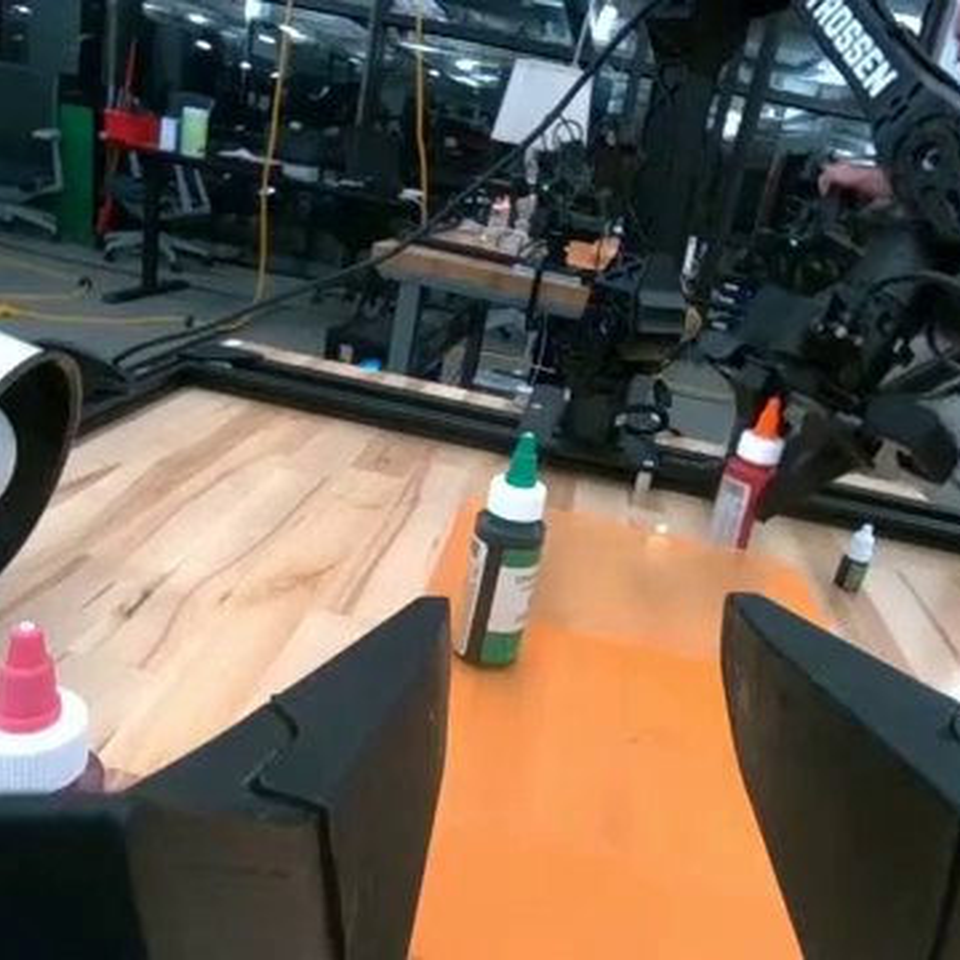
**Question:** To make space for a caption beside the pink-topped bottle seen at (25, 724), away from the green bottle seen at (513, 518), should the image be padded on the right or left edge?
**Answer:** left

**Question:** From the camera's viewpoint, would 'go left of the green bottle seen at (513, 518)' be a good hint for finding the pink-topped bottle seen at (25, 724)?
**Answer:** yes

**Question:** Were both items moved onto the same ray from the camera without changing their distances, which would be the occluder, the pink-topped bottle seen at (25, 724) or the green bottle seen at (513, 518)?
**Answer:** the pink-topped bottle

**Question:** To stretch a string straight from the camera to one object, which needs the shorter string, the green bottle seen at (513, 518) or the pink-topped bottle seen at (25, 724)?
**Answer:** the pink-topped bottle

